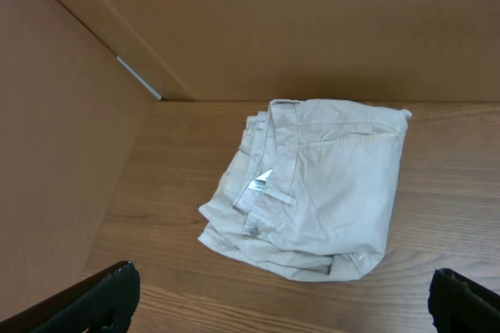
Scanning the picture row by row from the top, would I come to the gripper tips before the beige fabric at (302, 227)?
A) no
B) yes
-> A
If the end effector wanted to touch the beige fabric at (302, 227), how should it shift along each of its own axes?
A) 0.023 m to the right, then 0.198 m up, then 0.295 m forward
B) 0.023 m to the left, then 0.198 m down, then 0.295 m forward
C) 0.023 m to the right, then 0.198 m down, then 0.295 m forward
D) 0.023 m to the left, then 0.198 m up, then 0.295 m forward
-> C
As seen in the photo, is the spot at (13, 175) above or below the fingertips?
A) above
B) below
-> A
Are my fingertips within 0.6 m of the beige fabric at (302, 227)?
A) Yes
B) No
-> A
